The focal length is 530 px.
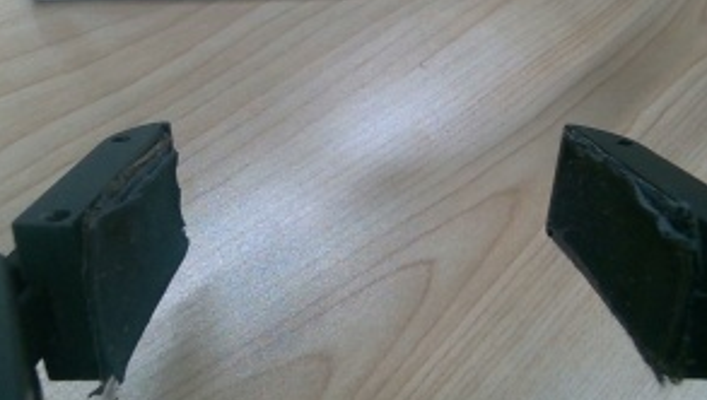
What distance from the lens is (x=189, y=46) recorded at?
16.9 cm

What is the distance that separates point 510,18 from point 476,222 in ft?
0.307

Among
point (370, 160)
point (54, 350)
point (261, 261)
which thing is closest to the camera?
point (54, 350)

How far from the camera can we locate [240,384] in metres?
0.129

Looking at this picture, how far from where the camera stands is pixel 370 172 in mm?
162

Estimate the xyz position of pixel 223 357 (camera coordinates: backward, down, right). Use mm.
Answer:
(-131, 39, -32)

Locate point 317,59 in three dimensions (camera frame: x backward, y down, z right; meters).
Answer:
(-0.177, -0.049, -0.013)

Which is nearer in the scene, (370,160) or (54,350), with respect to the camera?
(54,350)

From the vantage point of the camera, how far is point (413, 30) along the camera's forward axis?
192 millimetres

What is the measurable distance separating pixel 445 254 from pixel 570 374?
0.149ft

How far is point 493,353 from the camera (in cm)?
14.5

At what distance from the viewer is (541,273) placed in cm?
15.8

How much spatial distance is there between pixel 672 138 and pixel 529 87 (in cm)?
5.5

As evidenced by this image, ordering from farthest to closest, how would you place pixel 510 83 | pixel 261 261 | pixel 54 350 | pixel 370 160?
pixel 510 83 > pixel 370 160 > pixel 261 261 > pixel 54 350

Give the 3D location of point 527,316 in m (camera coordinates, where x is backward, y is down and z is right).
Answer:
(-0.151, 0.033, 0.048)

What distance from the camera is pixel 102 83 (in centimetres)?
15.6

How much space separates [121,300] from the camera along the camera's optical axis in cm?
8.0

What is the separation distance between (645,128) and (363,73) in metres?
0.105

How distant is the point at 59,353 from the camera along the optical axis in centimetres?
7.5

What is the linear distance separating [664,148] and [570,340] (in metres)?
0.086

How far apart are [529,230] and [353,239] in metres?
0.056

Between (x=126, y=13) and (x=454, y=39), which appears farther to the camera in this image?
(x=454, y=39)

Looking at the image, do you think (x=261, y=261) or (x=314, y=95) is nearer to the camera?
(x=261, y=261)
